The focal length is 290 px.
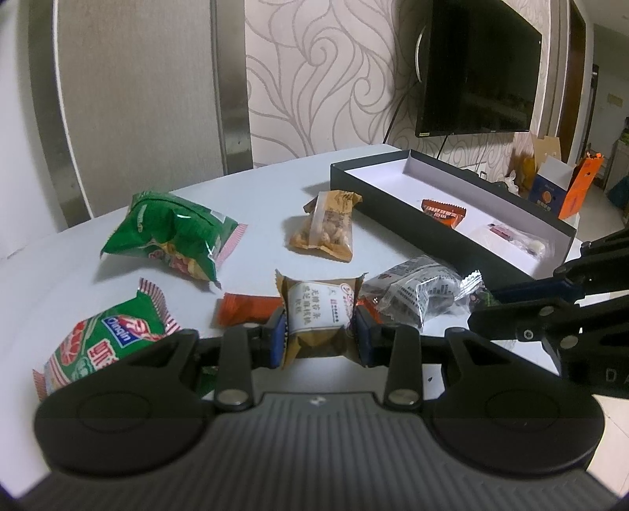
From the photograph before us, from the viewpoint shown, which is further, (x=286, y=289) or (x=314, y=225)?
(x=314, y=225)

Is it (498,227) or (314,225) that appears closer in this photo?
(314,225)

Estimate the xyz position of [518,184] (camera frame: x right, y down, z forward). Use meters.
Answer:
(1.054, -0.307, 1.247)

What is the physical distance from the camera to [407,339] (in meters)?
0.092

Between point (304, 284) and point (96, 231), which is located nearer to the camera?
point (304, 284)

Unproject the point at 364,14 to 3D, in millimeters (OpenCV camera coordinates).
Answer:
(107, -526, 510)

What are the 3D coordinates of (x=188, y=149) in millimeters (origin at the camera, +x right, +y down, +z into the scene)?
(-225, -162, 449)

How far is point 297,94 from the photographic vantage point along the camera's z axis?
55.2cm

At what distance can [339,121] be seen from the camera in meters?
0.639

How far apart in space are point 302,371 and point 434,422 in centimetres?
14.3

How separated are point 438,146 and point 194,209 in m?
0.855

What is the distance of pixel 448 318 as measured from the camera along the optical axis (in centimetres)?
21.1

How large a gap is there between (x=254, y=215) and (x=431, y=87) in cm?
57.8

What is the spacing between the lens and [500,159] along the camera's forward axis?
1.162 m

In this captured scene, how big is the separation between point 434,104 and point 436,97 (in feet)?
0.065

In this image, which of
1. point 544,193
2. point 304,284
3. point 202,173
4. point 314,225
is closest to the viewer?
point 304,284

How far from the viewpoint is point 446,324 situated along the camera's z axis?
8.12 inches

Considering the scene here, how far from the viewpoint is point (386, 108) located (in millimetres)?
686

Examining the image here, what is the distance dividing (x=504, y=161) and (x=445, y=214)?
125.1 cm

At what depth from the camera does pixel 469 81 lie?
679mm

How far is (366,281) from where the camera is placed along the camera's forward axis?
238mm

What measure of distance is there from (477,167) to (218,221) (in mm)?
1140

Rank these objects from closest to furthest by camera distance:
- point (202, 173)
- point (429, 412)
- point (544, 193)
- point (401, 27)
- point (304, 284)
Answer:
point (429, 412)
point (304, 284)
point (202, 173)
point (401, 27)
point (544, 193)
